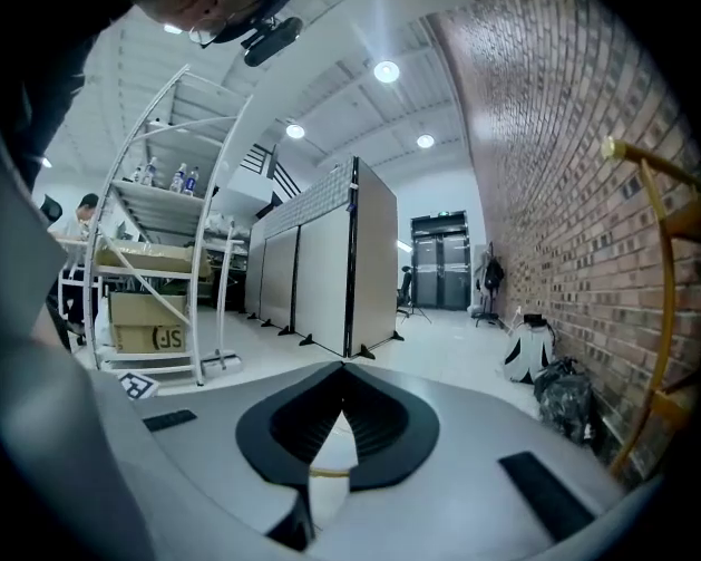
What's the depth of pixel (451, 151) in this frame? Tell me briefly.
That's 15.2 ft.
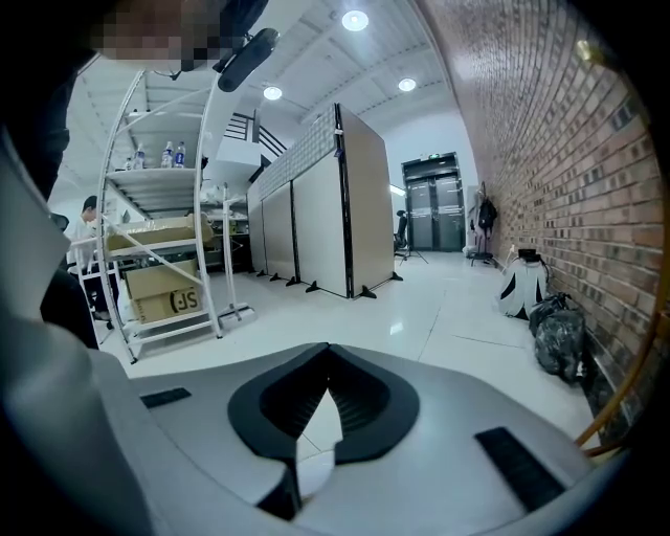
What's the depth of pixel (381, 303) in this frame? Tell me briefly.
That's 4.0 ft.
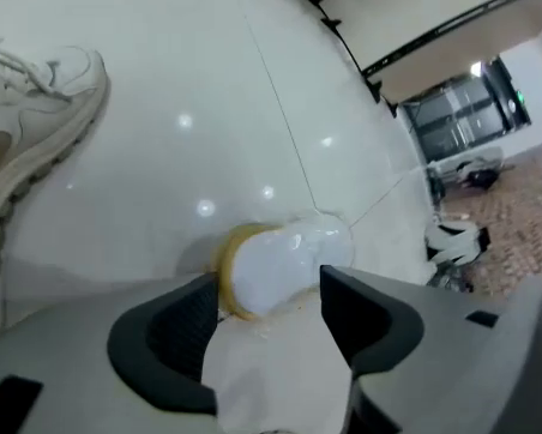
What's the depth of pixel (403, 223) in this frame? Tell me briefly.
That's 2.4 ft.
